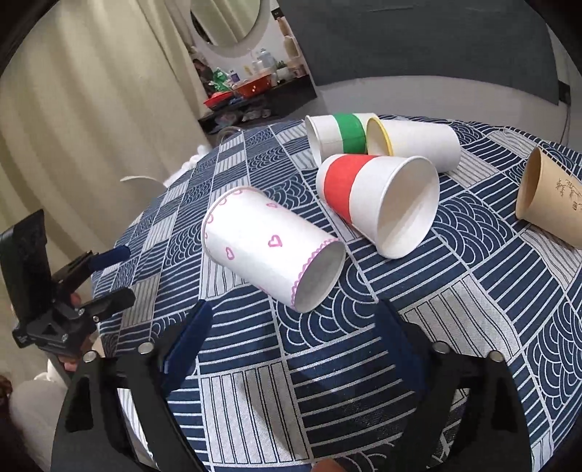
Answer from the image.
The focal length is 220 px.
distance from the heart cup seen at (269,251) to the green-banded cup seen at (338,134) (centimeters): 17.8
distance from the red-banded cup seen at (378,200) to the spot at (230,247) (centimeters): 9.9
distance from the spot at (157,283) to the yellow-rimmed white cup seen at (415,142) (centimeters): 32.7
